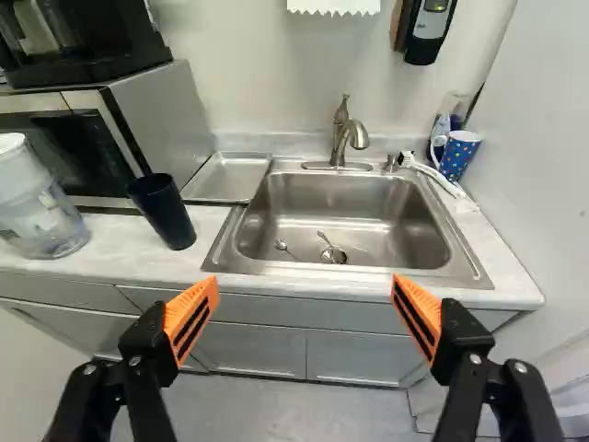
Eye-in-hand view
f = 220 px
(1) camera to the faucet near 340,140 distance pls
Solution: 65.9 cm
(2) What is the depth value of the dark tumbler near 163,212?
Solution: 41.9 cm
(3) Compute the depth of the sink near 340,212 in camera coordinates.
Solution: 81.2 cm
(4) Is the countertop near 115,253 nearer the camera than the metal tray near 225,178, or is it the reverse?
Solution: The countertop
